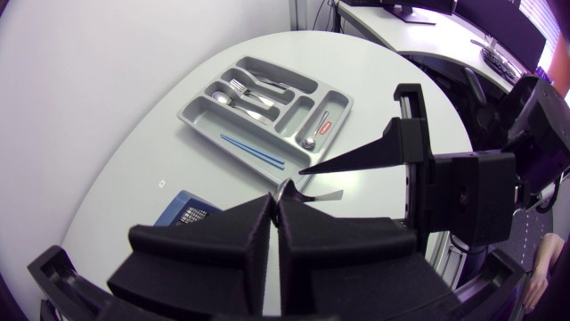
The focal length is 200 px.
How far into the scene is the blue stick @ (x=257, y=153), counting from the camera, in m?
0.443
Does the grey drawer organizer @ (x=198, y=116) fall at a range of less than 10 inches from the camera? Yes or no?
no
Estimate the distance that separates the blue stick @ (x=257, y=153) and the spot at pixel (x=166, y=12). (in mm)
540
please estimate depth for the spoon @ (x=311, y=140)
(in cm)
43.7
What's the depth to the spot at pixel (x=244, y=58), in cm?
57.0
